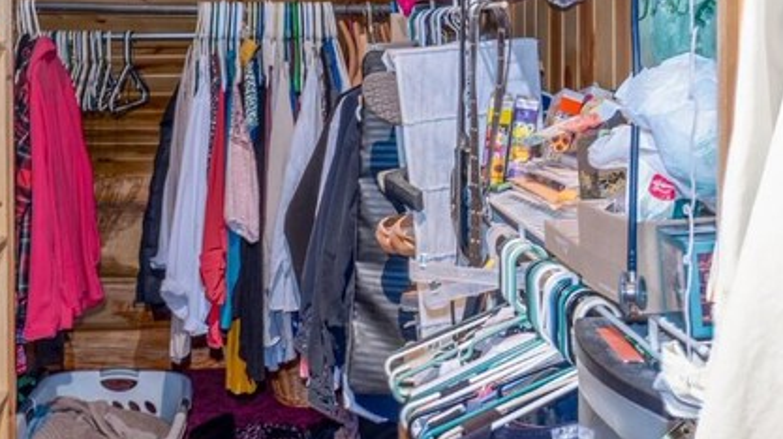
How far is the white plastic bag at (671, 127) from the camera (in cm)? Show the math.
Endpoints: (685, 54), (685, 196)
Physical size ~ 14.6 cm
Size in the image = 196 - 54 = 142 px
Focal length ~ 1170 px
Distance = focal length * physical size / size in the image = 1170 * 14.6 / 142 = 120.3 cm
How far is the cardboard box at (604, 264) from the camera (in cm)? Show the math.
Endpoints: (544, 228), (681, 276)
Physical size ~ 16.8 cm
Size in the image = sqrt((681 - 544)**2 + (276 - 228)**2) = 145 px
Distance = focal length * physical size / size in the image = 1170 * 16.8 / 145 = 135.6 cm
